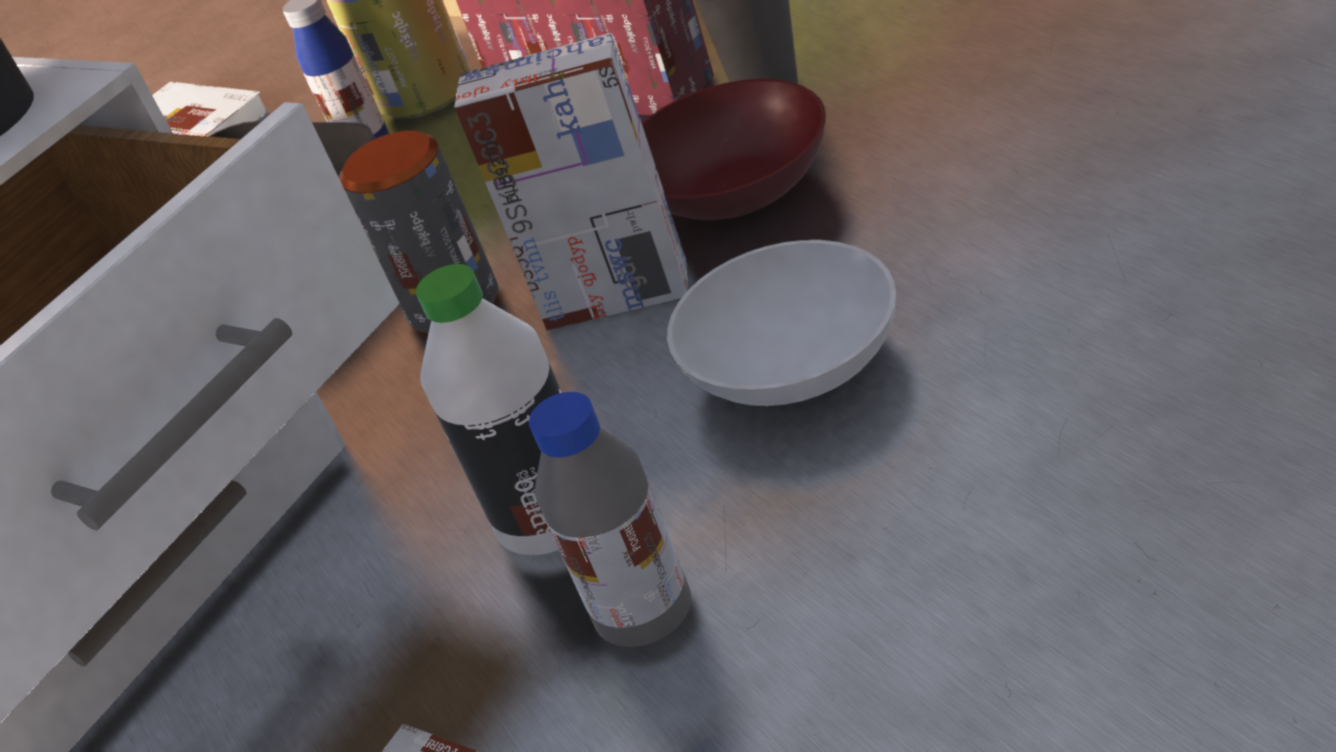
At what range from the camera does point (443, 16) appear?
4.041 ft

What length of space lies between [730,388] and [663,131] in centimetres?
30.6

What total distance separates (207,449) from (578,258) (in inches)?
12.30

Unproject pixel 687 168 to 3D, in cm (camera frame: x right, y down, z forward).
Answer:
(1.4, -14.6, 106.2)

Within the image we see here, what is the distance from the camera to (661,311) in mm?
955

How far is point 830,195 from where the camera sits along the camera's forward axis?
1.003m

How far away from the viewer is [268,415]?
71.5 centimetres

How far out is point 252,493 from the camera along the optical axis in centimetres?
86.5

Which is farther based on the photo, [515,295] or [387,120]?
[387,120]

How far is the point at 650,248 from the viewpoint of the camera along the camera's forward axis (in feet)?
3.064

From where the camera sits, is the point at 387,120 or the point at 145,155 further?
the point at 387,120

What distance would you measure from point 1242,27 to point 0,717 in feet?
2.828

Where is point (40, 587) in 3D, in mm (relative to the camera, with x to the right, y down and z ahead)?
(-260, 87, 624)

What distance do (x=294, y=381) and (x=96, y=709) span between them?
0.735ft

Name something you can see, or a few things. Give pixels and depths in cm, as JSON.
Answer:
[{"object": "bottle", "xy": [488, 401], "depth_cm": 74.7}]

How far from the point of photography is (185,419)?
2.073ft

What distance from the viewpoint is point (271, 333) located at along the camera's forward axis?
2.181ft

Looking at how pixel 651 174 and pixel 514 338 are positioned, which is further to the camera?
pixel 651 174
